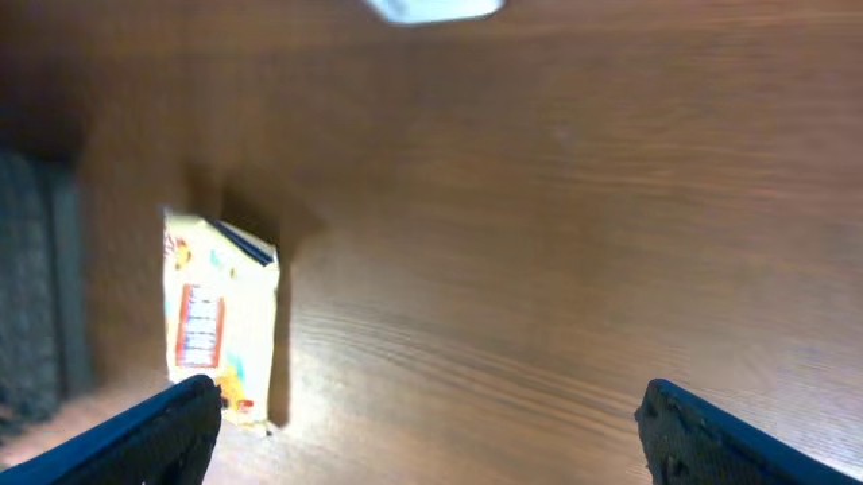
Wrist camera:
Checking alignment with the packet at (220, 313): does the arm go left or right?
Left
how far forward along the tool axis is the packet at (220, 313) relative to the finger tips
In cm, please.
Roughly 28.7 centimetres
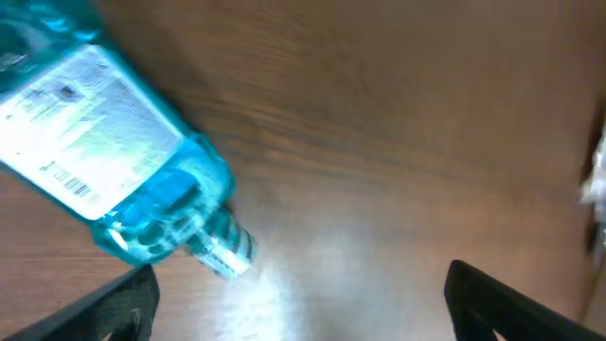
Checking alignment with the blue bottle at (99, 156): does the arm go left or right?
Left
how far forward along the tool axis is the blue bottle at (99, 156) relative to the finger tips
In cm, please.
Roughly 5.3 centimetres
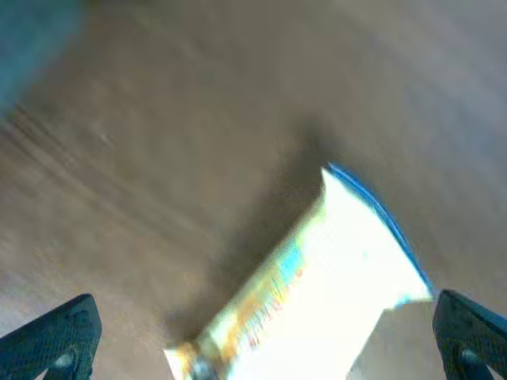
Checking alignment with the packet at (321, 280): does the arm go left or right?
Right
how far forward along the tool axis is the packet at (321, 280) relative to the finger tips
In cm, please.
Roughly 13.4 centimetres
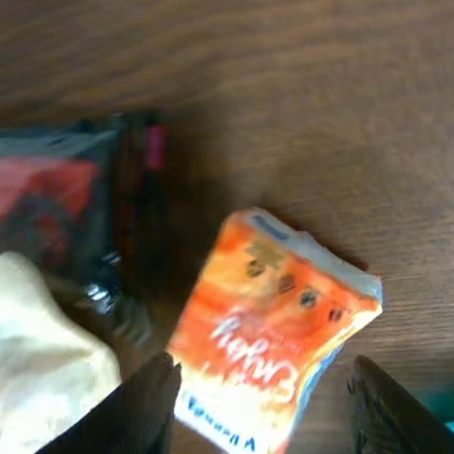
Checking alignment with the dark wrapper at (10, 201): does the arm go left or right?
Left
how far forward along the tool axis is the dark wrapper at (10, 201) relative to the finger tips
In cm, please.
Roughly 6.2 centimetres
